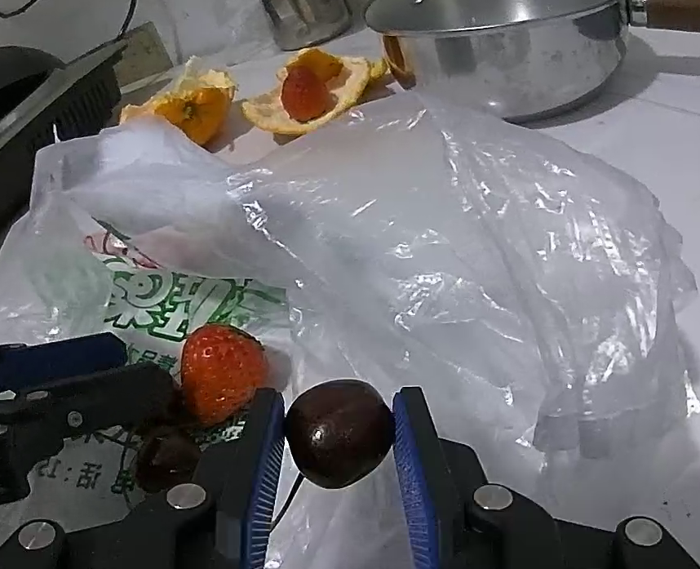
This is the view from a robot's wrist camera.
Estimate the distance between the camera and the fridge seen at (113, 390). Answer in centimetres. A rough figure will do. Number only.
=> No fridge in this image.
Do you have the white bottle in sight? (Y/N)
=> N.
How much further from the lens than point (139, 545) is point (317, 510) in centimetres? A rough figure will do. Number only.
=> 8
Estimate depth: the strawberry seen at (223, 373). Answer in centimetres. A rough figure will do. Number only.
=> 17
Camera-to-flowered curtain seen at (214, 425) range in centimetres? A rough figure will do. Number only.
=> Not in view.
